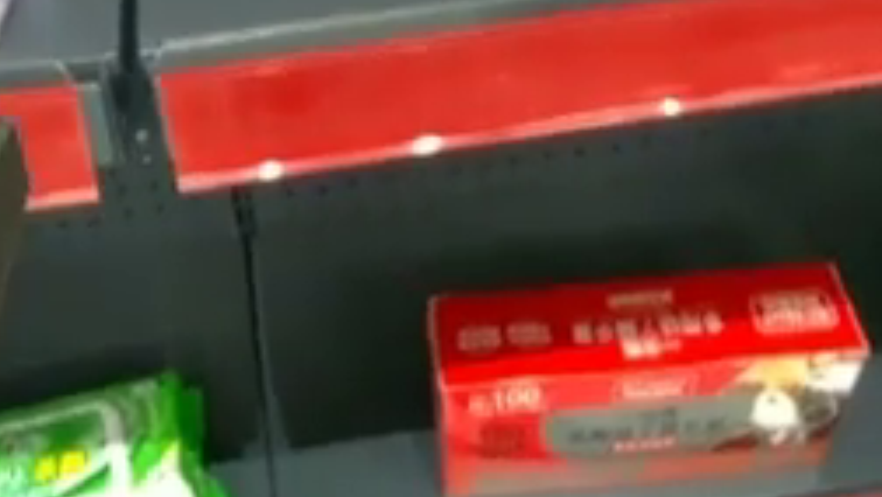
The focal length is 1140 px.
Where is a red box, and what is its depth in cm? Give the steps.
Position in the image: (652, 379)
Endpoints: (437, 398), (863, 361)
Span in the image = √((863 − 437)² + (398 − 361)²) = 428 px
True span ≈ 24.0 cm
Depth = focal length × true span ÷ span in the image = 1140 × 24.0 ÷ 428 = 63.9 cm
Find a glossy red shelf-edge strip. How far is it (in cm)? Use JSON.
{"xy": [670, 57], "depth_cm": 38.9}
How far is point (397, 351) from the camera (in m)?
0.811
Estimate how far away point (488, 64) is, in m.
0.383
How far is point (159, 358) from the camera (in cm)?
82.6
